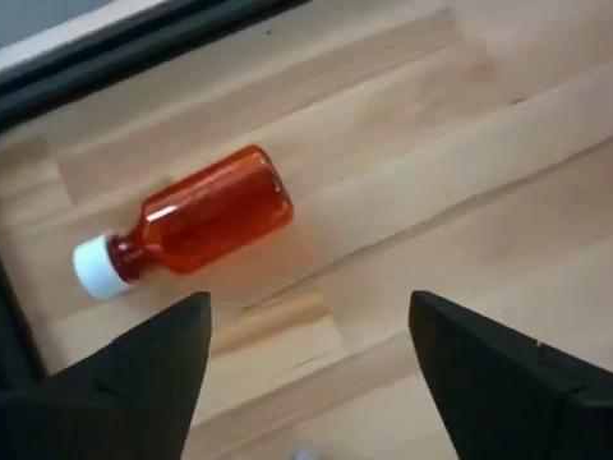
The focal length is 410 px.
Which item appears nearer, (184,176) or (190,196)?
(190,196)

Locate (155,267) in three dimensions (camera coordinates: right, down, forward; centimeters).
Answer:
(-7.6, 1.9, 20.1)

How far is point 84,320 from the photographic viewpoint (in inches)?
8.41

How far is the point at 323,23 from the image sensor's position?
9.04 inches

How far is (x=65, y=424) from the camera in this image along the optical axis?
0.044m

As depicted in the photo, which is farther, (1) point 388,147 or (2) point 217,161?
(1) point 388,147

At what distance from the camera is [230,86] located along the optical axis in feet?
0.736

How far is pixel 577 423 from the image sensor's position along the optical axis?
0.187ft

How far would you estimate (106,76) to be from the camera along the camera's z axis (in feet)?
0.688

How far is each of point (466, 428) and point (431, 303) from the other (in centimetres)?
2.7

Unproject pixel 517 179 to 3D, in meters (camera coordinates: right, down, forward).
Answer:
(0.115, -0.028, 0.235)

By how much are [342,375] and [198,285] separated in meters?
0.092

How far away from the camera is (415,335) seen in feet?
0.346

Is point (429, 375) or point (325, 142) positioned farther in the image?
point (325, 142)

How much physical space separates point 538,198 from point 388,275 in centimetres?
9.3

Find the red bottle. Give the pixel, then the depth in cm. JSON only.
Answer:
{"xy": [193, 226], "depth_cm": 19.5}

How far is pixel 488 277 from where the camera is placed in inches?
9.13

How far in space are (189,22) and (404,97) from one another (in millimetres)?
120
